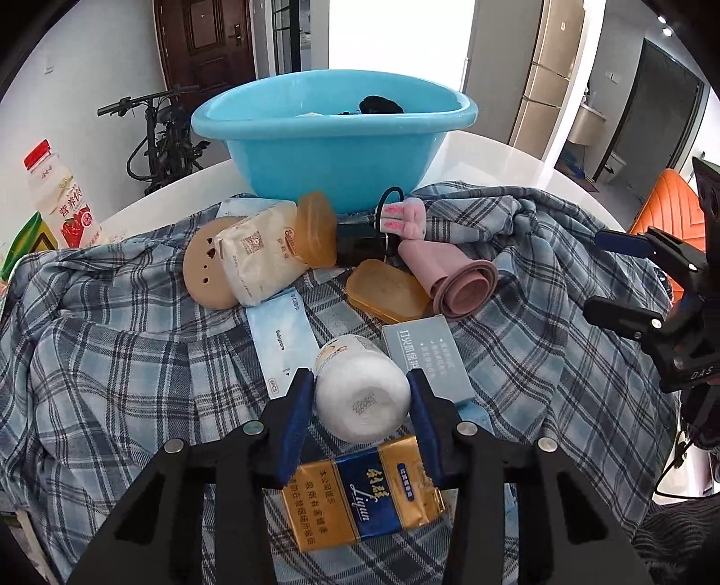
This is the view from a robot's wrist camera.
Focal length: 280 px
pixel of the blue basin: (332, 149)
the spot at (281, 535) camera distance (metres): 0.121
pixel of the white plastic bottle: (362, 396)
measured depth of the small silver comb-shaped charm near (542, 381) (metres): Not in view.
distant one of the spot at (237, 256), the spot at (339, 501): spot at (237, 256)
